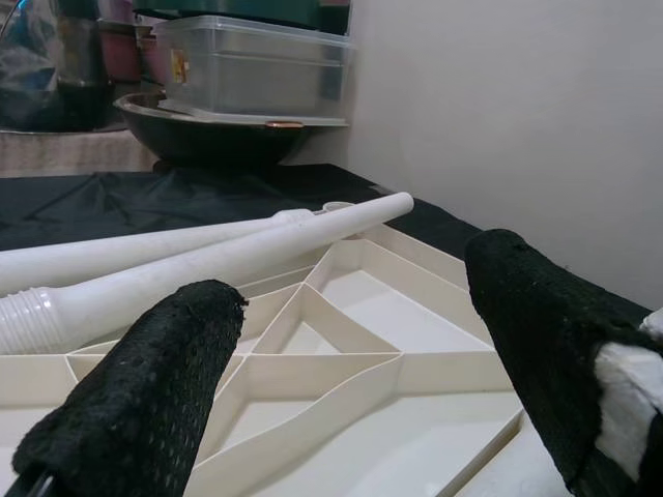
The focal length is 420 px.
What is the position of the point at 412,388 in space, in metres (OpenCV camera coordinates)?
(0.048, 0.080, 0.259)

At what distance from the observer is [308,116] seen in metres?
0.721

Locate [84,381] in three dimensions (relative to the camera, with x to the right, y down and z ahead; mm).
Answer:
(-38, 18, 62)

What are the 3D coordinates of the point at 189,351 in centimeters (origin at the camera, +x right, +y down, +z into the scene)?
(-2.6, 1.6, 7.3)

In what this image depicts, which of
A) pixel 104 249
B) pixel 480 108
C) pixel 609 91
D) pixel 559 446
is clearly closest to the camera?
pixel 559 446

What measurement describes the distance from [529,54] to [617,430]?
0.564 metres

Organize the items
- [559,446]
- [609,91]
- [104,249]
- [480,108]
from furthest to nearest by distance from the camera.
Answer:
[480,108] > [609,91] > [104,249] > [559,446]

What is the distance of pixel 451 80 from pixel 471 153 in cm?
11.4

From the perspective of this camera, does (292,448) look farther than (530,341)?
Yes

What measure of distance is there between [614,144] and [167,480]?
0.538 meters

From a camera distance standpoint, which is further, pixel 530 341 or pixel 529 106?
pixel 529 106

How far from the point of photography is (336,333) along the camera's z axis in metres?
0.305

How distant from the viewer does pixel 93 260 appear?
29.3 centimetres

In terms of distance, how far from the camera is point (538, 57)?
49.7cm

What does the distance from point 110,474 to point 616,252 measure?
542 mm

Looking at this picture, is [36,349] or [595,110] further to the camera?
[595,110]

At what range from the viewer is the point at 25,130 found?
766 mm

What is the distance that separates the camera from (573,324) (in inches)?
2.53

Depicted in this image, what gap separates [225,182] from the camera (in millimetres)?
621

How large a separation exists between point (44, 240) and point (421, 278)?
357mm

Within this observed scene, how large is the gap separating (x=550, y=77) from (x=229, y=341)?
54.2cm

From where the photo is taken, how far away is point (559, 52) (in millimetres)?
478

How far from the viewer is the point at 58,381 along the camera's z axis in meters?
0.211
